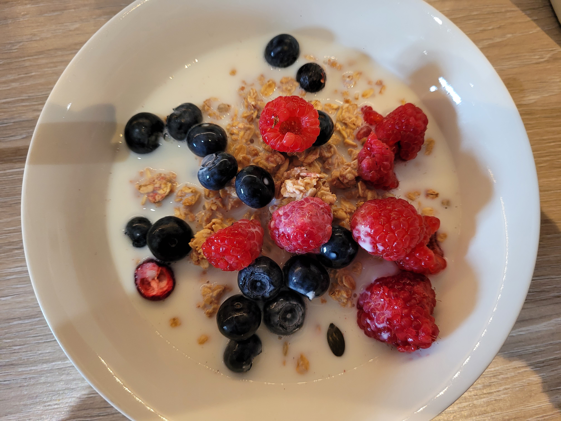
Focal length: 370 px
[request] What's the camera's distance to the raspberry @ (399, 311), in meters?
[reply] The camera is 0.107 m from the raspberry @ (399, 311).
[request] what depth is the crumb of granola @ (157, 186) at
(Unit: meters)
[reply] I'd say 0.125 m.
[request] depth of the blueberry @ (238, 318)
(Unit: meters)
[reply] I'd estimate 0.110 m.
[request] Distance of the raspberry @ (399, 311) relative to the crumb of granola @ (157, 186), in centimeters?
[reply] Approximately 8.7 cm.
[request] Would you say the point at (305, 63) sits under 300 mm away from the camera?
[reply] yep
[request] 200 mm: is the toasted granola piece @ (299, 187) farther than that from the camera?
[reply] nope
